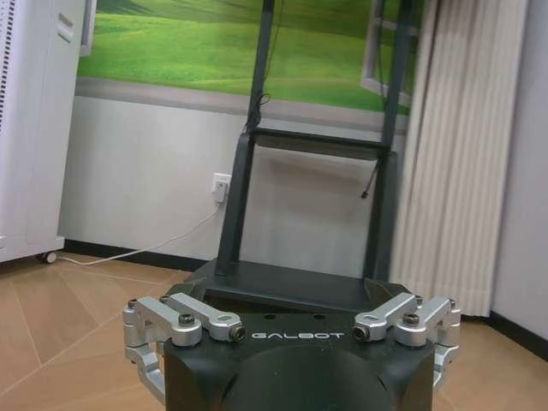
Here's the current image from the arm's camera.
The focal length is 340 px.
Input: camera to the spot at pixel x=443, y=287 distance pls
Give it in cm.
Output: 124.5
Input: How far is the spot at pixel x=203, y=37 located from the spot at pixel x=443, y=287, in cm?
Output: 139.7
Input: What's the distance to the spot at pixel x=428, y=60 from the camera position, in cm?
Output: 126.4
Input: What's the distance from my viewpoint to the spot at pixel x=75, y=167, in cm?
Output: 146.9
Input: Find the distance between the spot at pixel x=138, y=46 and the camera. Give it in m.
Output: 1.435
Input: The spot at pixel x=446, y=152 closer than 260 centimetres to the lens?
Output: Yes
